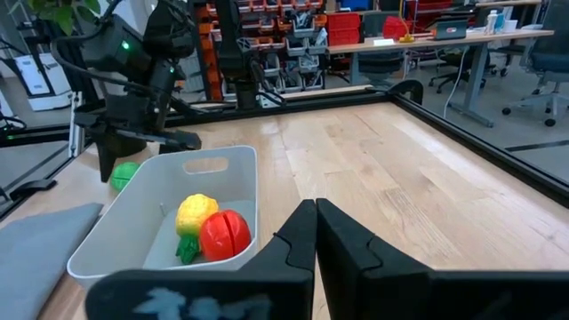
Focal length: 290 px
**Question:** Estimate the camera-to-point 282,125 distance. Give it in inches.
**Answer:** 25.4 inches

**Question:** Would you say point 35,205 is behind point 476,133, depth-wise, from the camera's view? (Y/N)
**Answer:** N

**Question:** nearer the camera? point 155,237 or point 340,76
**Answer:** point 155,237

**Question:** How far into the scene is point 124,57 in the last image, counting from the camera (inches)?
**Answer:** 15.2 inches

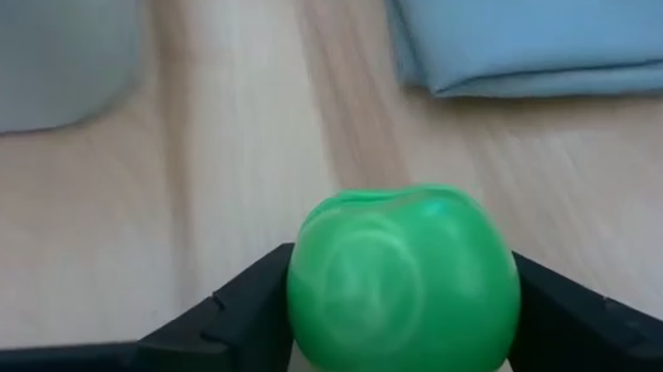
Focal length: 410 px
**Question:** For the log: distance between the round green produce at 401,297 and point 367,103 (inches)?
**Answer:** 3.4 inches

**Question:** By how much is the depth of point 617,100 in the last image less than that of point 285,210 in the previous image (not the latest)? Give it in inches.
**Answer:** 8.5 inches

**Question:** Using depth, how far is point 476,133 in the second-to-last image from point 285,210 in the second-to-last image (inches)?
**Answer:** 112.5 inches

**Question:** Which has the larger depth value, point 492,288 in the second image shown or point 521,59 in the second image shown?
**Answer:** point 521,59 in the second image shown

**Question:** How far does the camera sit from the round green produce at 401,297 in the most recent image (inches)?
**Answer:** 2.8 inches

